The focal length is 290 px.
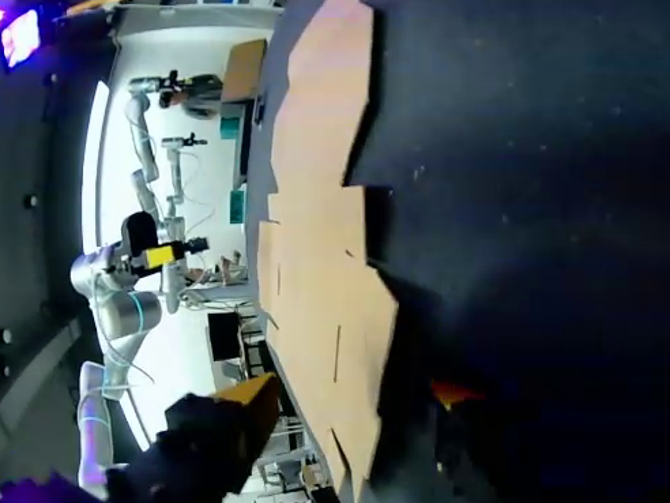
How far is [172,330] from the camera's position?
2.972 metres

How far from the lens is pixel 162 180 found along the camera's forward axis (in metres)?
2.739

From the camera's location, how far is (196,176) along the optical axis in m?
2.871

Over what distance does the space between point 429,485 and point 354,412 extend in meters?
0.072

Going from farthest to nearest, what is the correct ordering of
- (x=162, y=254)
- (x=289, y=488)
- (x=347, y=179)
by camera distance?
1. (x=289, y=488)
2. (x=162, y=254)
3. (x=347, y=179)

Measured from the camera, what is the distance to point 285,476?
104.80 inches

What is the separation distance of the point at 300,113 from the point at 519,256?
0.825ft

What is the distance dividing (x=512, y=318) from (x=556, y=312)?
14 millimetres

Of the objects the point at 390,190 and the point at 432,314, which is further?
the point at 390,190

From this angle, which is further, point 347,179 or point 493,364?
point 347,179

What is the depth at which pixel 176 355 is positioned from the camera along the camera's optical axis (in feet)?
9.883

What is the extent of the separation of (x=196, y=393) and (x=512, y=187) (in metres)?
4.091

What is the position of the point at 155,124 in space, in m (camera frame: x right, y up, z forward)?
(-2.053, 1.486, 2.573)

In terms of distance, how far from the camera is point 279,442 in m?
3.487

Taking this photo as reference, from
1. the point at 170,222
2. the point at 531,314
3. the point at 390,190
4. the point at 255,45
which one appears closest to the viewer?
the point at 531,314

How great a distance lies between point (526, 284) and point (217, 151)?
3376 mm

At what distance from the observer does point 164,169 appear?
8.935 ft

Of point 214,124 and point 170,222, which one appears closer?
point 170,222

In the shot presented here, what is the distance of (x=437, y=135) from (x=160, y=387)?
410.9cm

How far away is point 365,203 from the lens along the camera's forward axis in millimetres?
145

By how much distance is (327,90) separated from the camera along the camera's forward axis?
0.624ft

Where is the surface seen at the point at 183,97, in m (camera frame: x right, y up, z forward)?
(-1.734, 1.784, 2.583)

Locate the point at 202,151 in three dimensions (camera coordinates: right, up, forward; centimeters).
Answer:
(-149.9, 114.1, 284.6)
